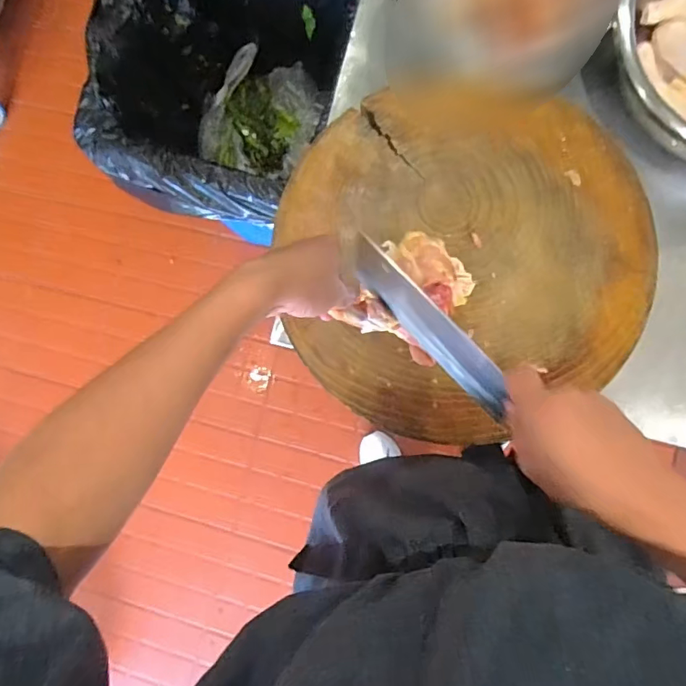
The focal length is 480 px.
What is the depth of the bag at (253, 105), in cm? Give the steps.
Endpoints: (299, 62), (251, 174)
True size ≈ 28.3 cm
Size in pixels = sqrt((299 - 251)^2 + (174 - 62)^2) = 122 px
Depth = focal length * true size / size in pixels = 480 * 28.3 / 122 = 111.3 cm
